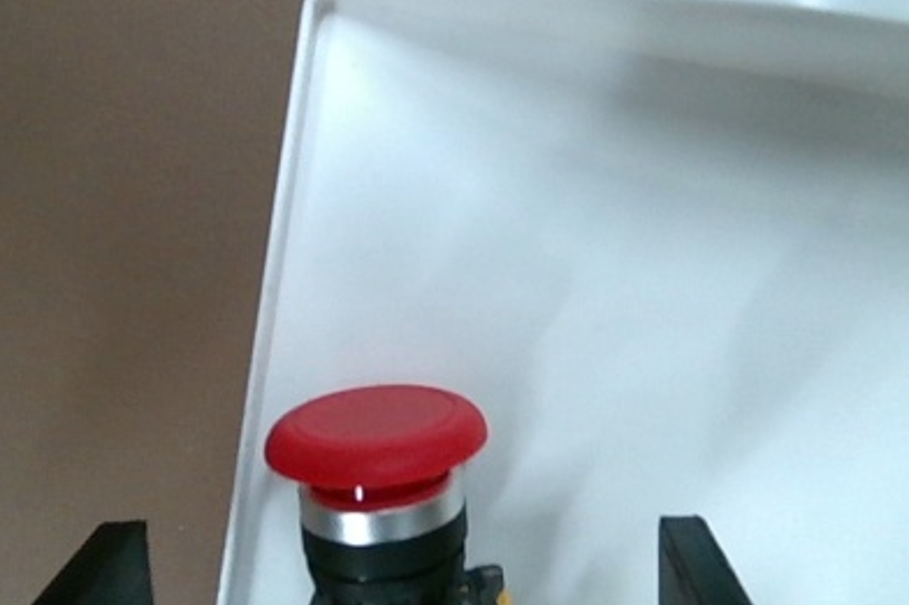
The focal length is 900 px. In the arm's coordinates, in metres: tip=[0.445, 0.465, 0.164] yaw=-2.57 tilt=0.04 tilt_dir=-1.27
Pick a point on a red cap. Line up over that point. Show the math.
Red cap: at (381, 443)
Spot straight below the gripper: (403, 536)
Offset right in the image ≈ -0.003 m
Offset up in the image ≈ 0.021 m
Image right, in the arm's axes = (cos(yaw), sin(yaw)) = (cos(-2.57), sin(-2.57)) = (-0.841, -0.541)
Image up, in the arm's axes = (-sin(yaw), cos(yaw)) = (0.541, -0.841)
Move = offset right × image right + offset up × image up = -0.003 × (-0.841, -0.541) + 0.021 × (0.541, -0.841) = (0.014, -0.016) m
Target = tip + move = (0.445, 0.465) + (0.014, -0.016) = (0.459, 0.449) m
Length of the move = √(0.014² + (-0.016)²) = 0.021 m
Lined up already (within 0.02 m)? 0.021 ≥ 0.02, so no
